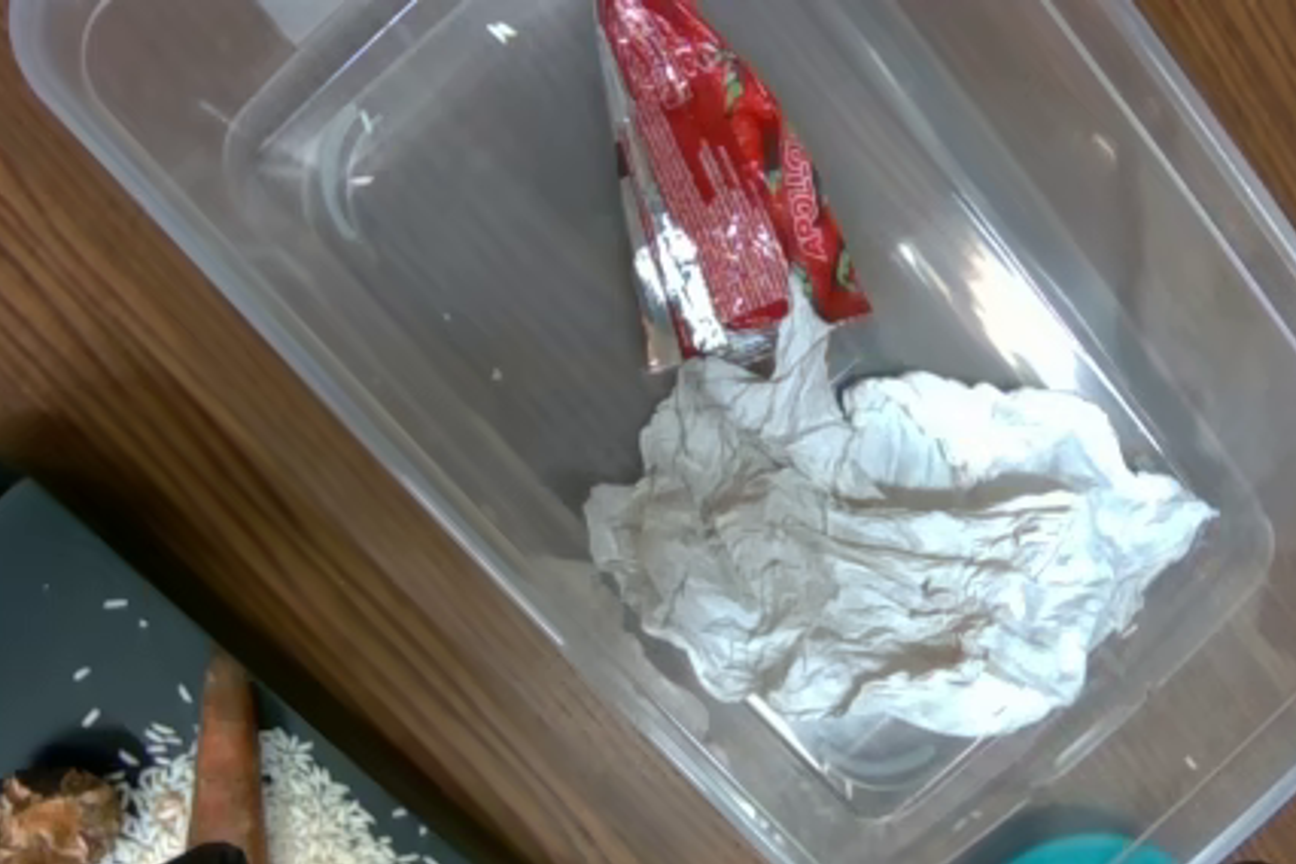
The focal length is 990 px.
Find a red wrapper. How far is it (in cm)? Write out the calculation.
Pixel: (728, 217)
Opposite edges: (624, 191), (807, 156)
Span in pixels = √((807 − 624)² + (191 − 156)²) = 186 px
True span ≈ 5.3 cm
Depth = focal length × true span / span in pixels = 990 × 5.3 / 186 = 28.2 cm
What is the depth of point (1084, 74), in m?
0.235
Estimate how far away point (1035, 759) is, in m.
0.339
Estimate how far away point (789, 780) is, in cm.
32.6
